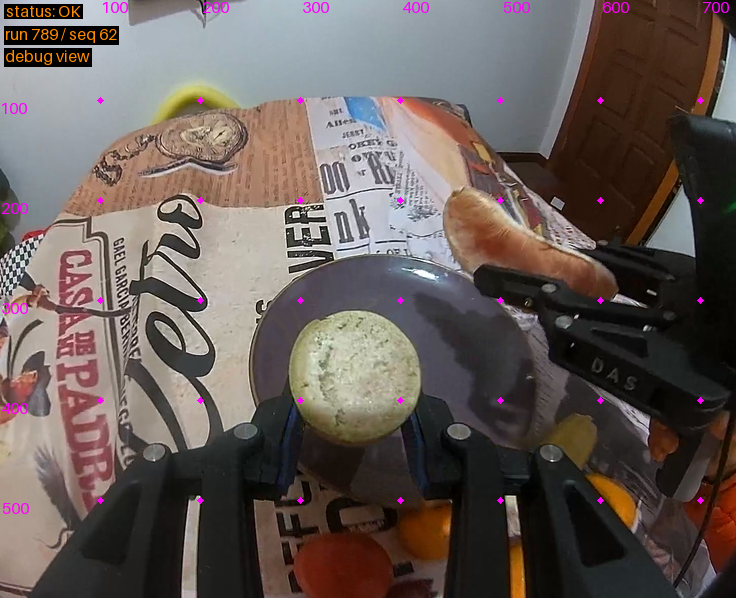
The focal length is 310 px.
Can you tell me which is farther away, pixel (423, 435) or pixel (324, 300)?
pixel (324, 300)
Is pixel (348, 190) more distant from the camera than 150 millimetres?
yes
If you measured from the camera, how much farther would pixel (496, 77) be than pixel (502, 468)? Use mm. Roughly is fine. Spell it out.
one thousand one hundred seventy millimetres
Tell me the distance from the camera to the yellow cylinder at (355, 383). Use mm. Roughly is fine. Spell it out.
eighty-seven millimetres
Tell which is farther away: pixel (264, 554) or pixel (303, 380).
pixel (264, 554)
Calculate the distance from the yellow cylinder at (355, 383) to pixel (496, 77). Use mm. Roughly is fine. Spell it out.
one thousand seven hundred eighty-eight millimetres
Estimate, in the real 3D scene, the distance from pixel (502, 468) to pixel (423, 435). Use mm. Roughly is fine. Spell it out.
twenty-four millimetres
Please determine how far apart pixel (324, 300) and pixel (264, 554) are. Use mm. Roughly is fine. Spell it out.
one hundred seventy-seven millimetres
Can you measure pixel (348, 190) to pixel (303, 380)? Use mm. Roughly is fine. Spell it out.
two hundred eighty-two millimetres
